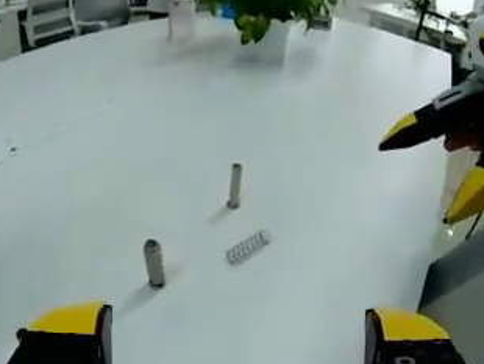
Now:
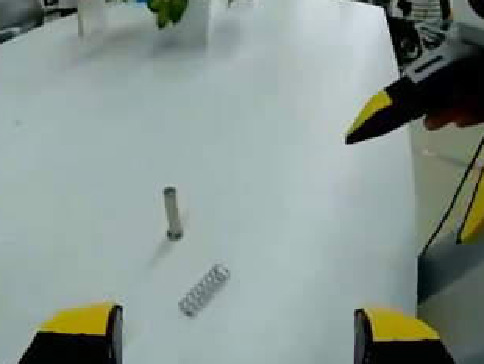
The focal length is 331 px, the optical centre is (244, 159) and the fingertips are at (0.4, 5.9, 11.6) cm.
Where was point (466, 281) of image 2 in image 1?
[468, 288]
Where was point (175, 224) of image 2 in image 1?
[235, 197]
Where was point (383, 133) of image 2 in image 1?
[409, 146]
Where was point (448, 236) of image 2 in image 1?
[459, 246]
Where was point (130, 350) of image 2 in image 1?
[174, 288]
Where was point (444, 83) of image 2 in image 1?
[460, 112]
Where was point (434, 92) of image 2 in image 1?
[451, 118]
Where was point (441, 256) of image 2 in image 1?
[447, 262]
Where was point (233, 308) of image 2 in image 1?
[271, 266]
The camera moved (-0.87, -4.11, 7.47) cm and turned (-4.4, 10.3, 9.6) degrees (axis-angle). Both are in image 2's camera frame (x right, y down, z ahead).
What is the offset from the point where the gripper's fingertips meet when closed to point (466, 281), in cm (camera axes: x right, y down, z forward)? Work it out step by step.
Match in image 1: (468, 288)
Lens distortion: too large to triangulate
Depth ≈ 24.9 cm
Right of the camera ≈ 21.2 cm
Down from the camera ≈ 11.7 cm
From the fingertips = (right, down, depth) - fingertips = (21.2, 11.7, 24.9) - (0.4, 5.9, 11.6) = (20.8, 5.8, 13.3) cm
Between the fingers? no
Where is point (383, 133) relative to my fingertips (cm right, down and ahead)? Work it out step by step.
Match in image 1: (409, 146)
Lens distortion: too large to triangulate
Depth ≈ 23.1 cm
Right of the camera ≈ 10.3 cm
Down from the camera ≈ -2.0 cm
From the fingertips = (right, down, depth) - fingertips = (10.3, -2.0, 23.1) - (0.4, 5.9, 11.6) = (9.9, -7.9, 11.5) cm
Between the fingers? no
